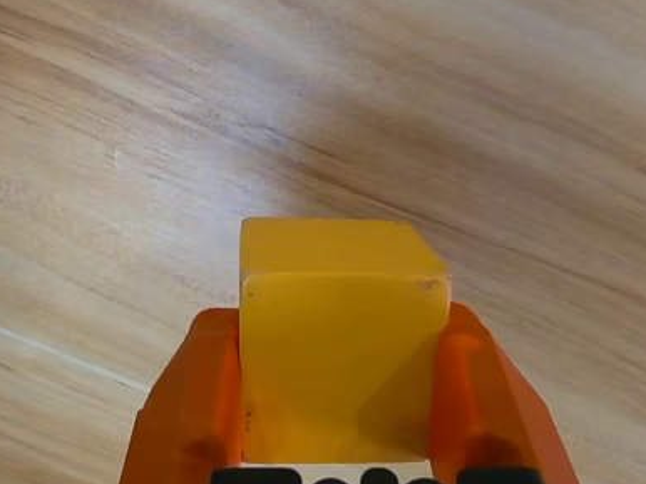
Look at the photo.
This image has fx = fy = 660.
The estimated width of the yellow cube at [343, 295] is 1.5 inches.
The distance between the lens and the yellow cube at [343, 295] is 4.8 inches.
